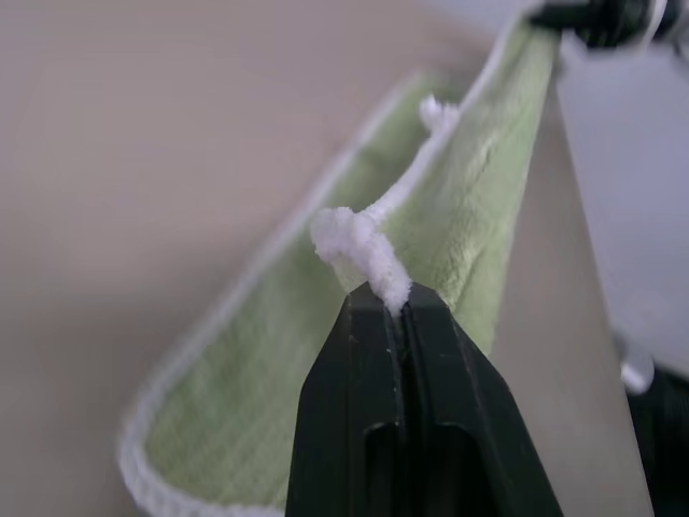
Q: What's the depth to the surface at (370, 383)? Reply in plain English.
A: Roughly 6.2 cm.
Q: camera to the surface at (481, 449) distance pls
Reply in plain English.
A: The depth is 5.5 cm.
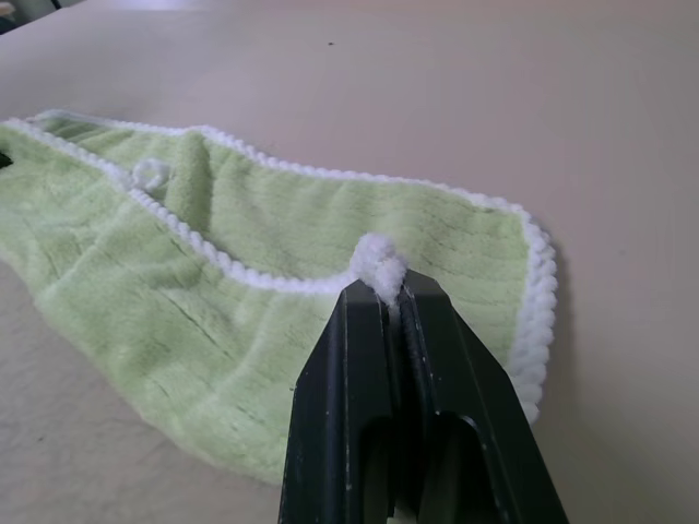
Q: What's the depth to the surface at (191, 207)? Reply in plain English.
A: Roughly 20.1 cm.
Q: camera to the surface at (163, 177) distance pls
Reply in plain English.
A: The depth is 22.6 cm.
